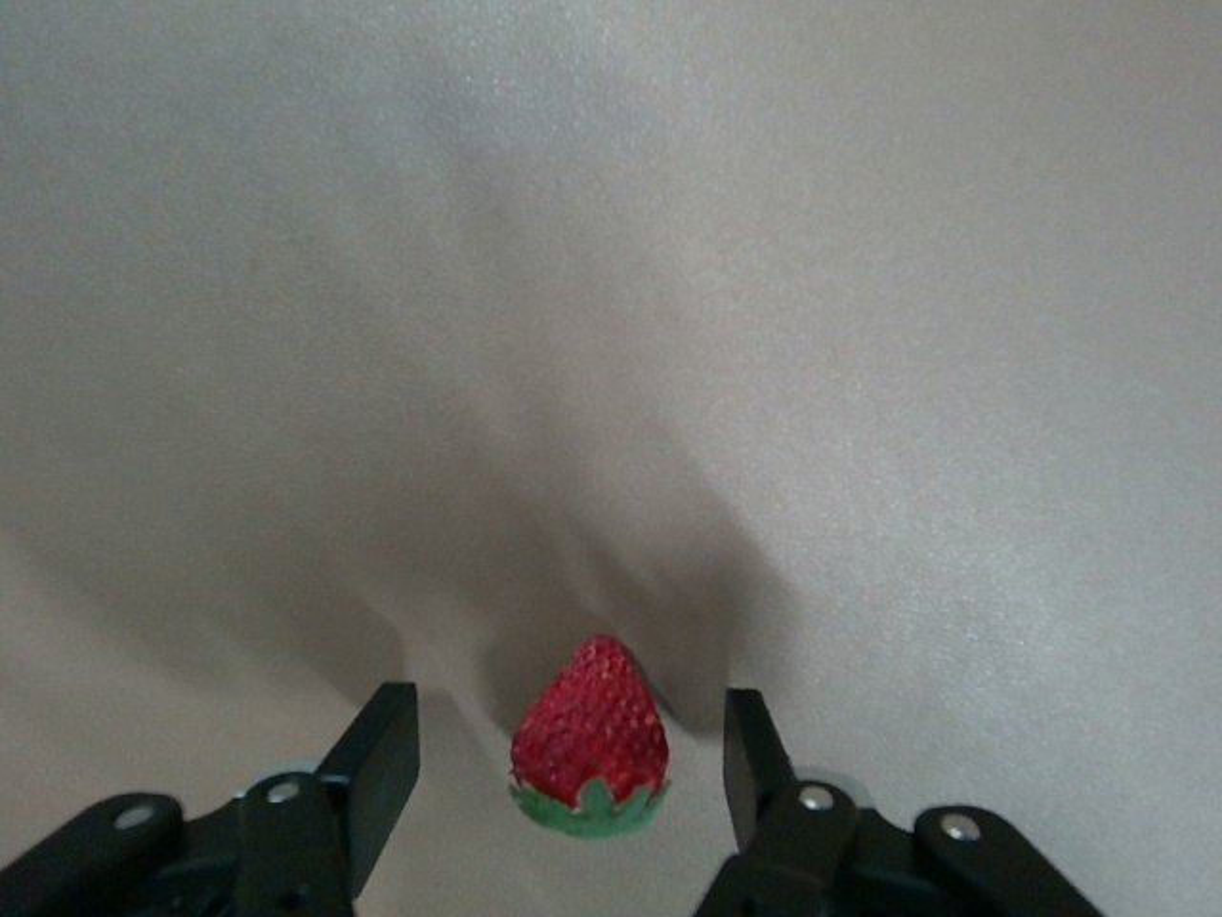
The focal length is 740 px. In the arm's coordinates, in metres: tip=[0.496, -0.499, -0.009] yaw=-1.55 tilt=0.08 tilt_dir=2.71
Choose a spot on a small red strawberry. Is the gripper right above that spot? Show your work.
Small red strawberry: pixel (592, 755)
Going straight down, the gripper lands at: (570, 746)
Gap right in the image ≈ 0.007 m
Gap up in the image ≈ 0.015 m
Image right, in the arm's axes = (cos(yaw), sin(yaw)) = (cos(-1.55), sin(-1.55)) = (0.021, -1.000)
Image up, in the arm's axes = (-sin(yaw), cos(yaw)) = (1.000, 0.021)
Move = gap right · image right + gap up · image up = 0.007 · (0.021, -1.000) + 0.015 · (1.000, 0.021) = (0.015, -0.007) m
Target = tip + move = (0.496, -0.499) + (0.015, -0.007) = (0.511, -0.506) m
Distance to move = √(0.015² + (-0.007)²) = 0.017 m
Lined up (within 0.02 m)? 0.017 < 0.02, so yes
